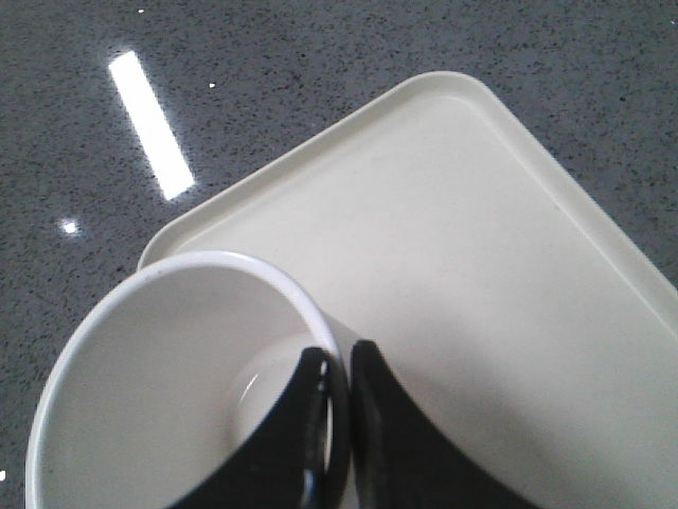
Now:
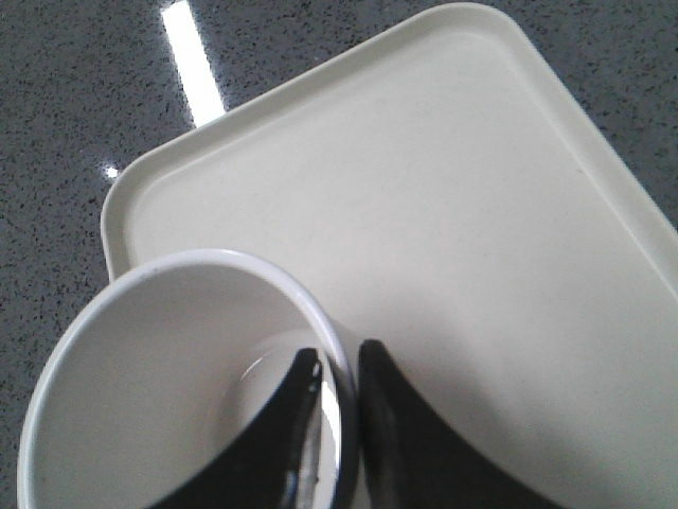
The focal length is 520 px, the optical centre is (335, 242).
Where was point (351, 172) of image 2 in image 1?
[359, 223]
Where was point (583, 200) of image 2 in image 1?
[562, 232]
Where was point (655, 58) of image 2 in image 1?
[604, 108]
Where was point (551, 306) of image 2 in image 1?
[549, 325]
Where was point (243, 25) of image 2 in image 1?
[241, 99]
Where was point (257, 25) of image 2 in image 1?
[255, 98]
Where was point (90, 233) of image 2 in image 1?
hidden
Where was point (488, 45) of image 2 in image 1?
[464, 104]
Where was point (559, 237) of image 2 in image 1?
[547, 265]
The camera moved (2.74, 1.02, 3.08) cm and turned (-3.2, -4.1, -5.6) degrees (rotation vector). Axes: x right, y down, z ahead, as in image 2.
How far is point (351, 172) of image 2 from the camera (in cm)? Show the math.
In image 1: (359, 223)
Lens distortion: small
Without the rotation = (359, 223) rotated by (3.2, 4.1, 5.6) degrees = (400, 198)
Shift in x = 400 - 351 = 49 px
Pixels from centre = 400 - 335 = 65 px
Depth = (focal length · move right - pixels from centre · move ahead) / shift = (520 · 2.74 - 65 · 3.08) / 49 = (1424.8 - 200.2) / 49 = 1224.6 / 49 = 25.0 cm
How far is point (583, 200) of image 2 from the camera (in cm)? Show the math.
In image 1: (562, 232)
Lens distortion: small
Without the rotation = (562, 232) rotated by (3.2, 4.1, 5.6) degrees = (609, 227)
Shift in y = 227 - 200 = 27 px
Pixels from centre = 227 - 242 = -15 px
Depth = (focal length · move down - pixels from centre · move ahead) / shift = (520 · 1.02 - (-15) · 3.08) / 27 = (530.4 - (-46.2)) / 27 = 576.6 / 27 = 21.4 cm
